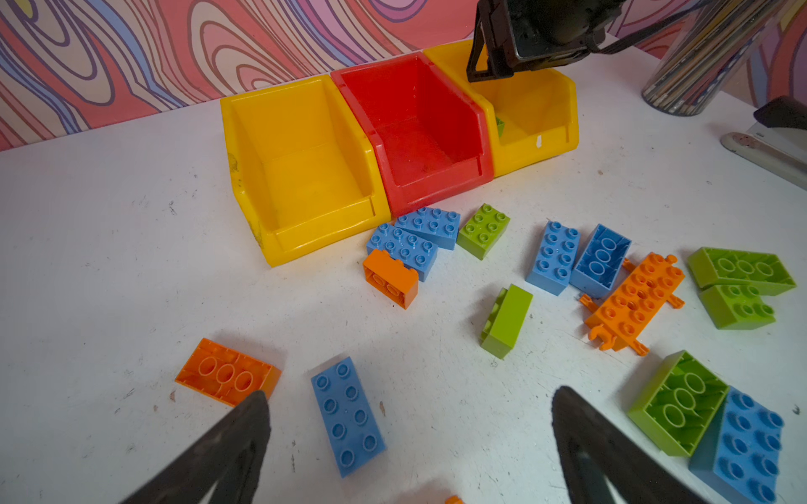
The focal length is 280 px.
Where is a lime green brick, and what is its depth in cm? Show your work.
Pixel: (673, 410)
Edge pixels: (653, 441), (705, 368)
Size in the image = √((705 − 653)² + (441 − 368)²) = 90 px
True size ≈ 6.8 cm
Depth = focal length × true size ÷ size in the image = 280 × 6.8 ÷ 90 = 21.2 cm
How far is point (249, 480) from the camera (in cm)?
8.7
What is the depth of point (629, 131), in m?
0.396
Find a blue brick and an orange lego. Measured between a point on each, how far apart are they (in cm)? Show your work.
Blue brick: at (354, 434), depth ≈ 19.0 cm
Orange lego: at (222, 373), depth ≈ 21.4 cm
Offset in the image plane ≈ 10.8 cm
Depth offset = 21.4 − 19.0 = 2.4 cm
Distance = √(offset in the image plane² + depth offset²) = √(10.8² + 2.4²) = 11.1 cm
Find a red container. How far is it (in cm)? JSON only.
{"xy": [421, 121], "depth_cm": 40.0}
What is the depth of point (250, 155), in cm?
30.7
